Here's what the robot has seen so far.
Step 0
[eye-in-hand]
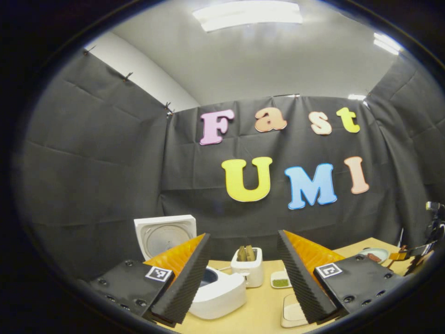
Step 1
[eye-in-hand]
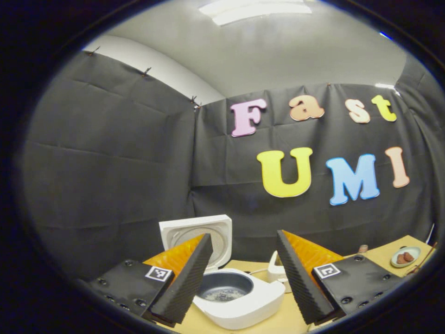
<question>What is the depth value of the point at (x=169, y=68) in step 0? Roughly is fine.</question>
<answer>1984 mm</answer>
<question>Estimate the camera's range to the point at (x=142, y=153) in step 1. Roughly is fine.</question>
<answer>836 mm</answer>
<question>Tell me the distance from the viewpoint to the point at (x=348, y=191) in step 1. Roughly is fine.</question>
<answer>631 mm</answer>
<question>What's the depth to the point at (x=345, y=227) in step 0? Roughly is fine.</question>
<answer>669 mm</answer>
